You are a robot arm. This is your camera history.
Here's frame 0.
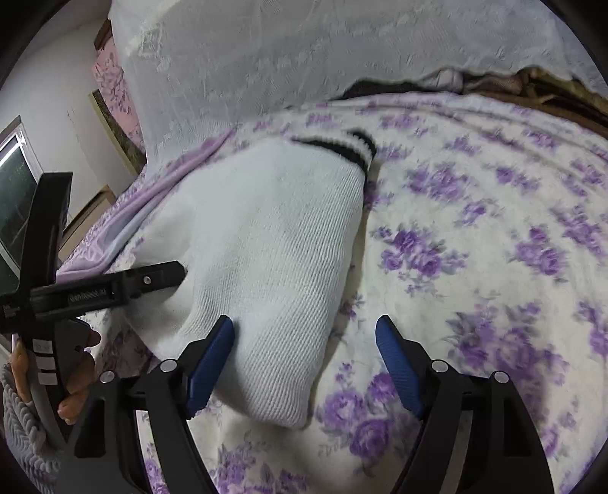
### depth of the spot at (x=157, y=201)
41.0 centimetres

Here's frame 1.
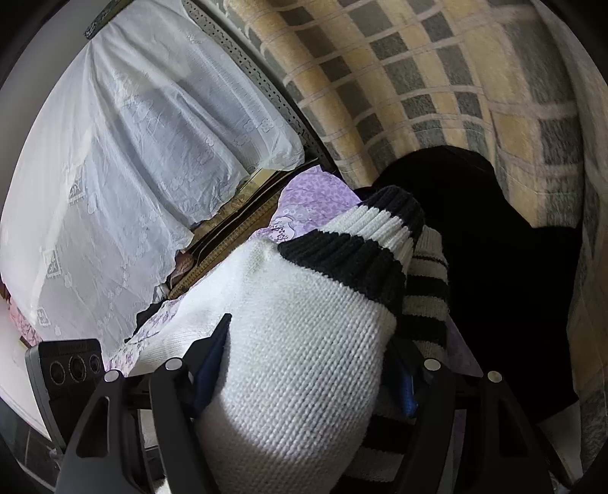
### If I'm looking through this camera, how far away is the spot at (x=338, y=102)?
21.1 centimetres

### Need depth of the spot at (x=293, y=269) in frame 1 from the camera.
10.3 centimetres

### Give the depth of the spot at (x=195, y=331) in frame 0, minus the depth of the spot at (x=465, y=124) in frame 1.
-6.7 centimetres

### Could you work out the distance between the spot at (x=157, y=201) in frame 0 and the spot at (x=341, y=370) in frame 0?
47.9 centimetres

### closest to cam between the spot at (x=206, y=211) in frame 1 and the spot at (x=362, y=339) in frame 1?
The spot at (x=362, y=339) in frame 1

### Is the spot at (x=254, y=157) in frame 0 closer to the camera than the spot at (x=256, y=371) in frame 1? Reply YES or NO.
NO

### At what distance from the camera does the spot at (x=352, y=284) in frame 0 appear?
14.6 centimetres

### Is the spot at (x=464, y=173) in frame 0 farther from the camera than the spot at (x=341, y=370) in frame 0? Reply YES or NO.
YES

